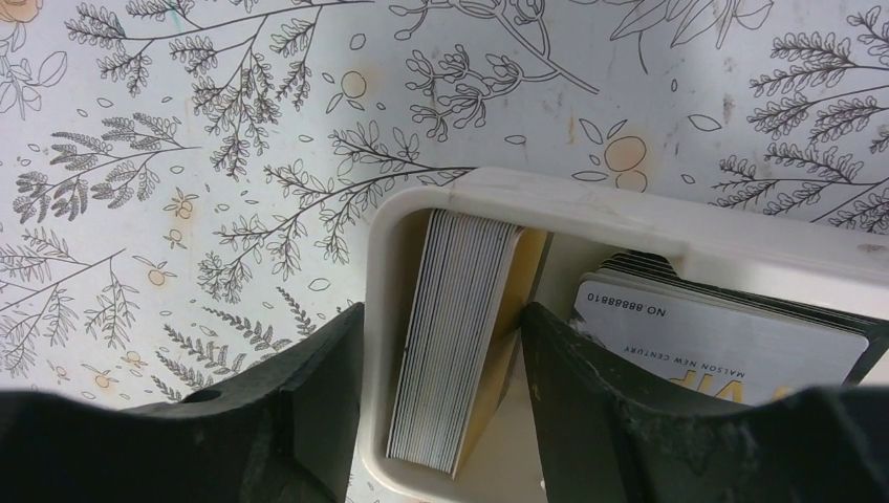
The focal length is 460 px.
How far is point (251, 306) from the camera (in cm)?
20.3
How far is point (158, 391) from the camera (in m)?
0.239
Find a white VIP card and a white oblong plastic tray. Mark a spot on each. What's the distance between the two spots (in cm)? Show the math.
White VIP card: at (739, 355), depth ≈ 12.8 cm
White oblong plastic tray: at (788, 259), depth ≈ 9.3 cm
Gap across the image ≈ 3.0 cm
Depth gap = 12.8 − 9.3 = 3.5 cm
Total distance = √(gap across the image² + depth gap²) = √(3.0² + 3.5²) = 4.6 cm
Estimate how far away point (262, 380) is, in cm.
8.2
